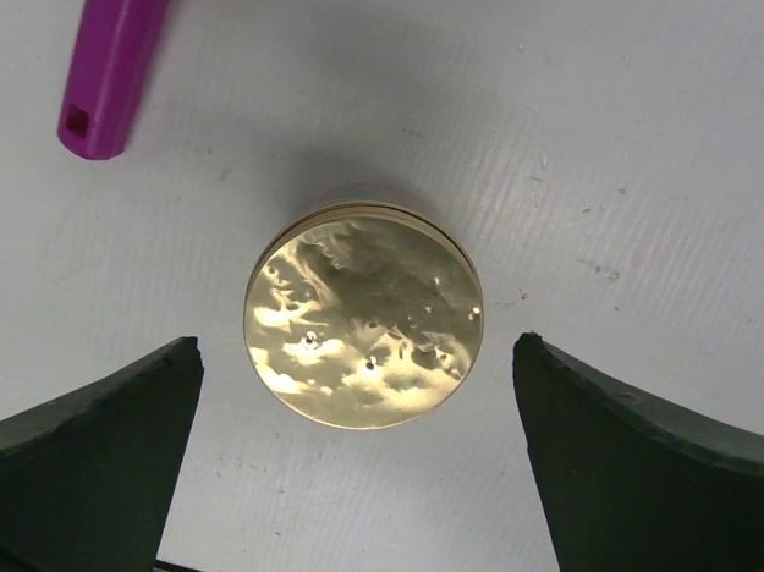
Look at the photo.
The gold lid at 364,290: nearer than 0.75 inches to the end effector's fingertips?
nope

